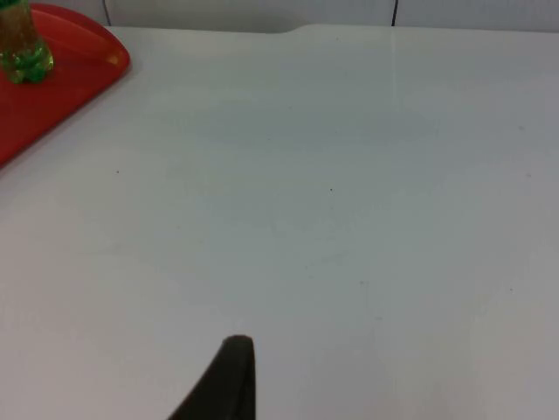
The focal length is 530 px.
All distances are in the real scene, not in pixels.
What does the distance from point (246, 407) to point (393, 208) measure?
0.439 meters

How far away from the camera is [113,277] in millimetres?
465

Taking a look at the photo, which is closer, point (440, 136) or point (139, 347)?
point (139, 347)

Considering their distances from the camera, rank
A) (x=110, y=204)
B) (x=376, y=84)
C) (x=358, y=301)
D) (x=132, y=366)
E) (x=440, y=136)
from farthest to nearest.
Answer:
(x=376, y=84)
(x=440, y=136)
(x=110, y=204)
(x=358, y=301)
(x=132, y=366)

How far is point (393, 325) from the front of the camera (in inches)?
17.02

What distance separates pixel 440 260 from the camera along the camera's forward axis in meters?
0.473

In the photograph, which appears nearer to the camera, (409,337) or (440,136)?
(409,337)

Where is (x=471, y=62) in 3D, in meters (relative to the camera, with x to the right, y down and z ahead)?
(0.239, -0.202, 0.668)

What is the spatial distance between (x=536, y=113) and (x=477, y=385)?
34.9 cm

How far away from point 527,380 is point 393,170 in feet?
0.773

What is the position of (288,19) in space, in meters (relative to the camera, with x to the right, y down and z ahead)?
(0.014, -0.280, 0.729)

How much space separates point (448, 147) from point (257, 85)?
236mm

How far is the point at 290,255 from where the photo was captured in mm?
478

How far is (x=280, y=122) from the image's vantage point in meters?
0.598

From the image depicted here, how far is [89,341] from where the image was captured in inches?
16.76

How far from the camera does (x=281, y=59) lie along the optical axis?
677 mm

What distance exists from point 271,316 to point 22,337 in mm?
199

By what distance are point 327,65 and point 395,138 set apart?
0.504ft

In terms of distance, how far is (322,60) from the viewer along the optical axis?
67.5 cm

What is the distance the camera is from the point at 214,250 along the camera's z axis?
1.584 ft

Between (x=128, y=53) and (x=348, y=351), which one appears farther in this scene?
(x=128, y=53)

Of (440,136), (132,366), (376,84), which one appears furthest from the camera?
(376,84)

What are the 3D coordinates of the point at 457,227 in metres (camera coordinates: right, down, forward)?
(0.166, 0.002, 0.498)
